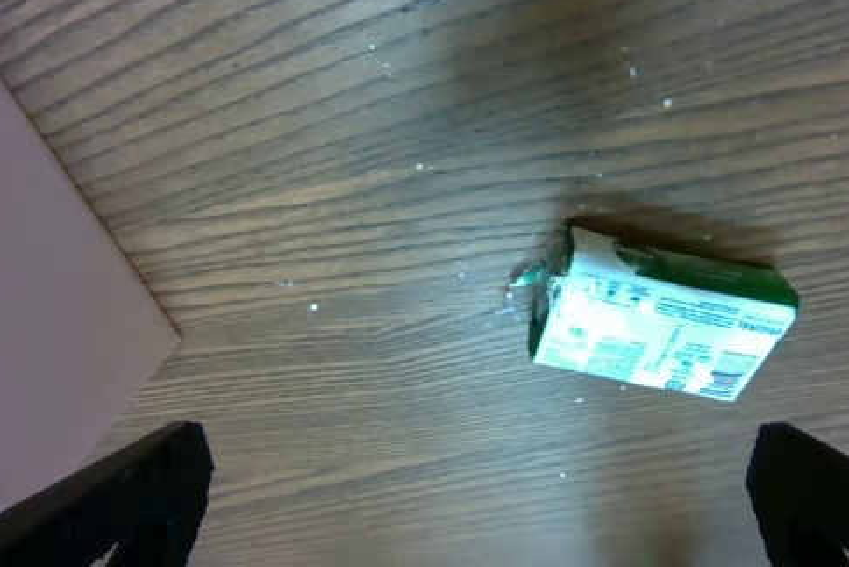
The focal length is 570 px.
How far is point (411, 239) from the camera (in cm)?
23.6
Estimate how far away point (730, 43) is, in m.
0.185
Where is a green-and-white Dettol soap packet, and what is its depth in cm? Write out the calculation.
Location: (663, 320)
Edges: (548, 293), (774, 342)
Size in the image = √((774 − 548)² + (342 − 293)²) = 231 px
Physical size ≈ 8.5 cm
Depth = focal length × physical size / size in the image = 570 × 8.5 / 231 = 21.0 cm
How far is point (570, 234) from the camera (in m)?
0.215
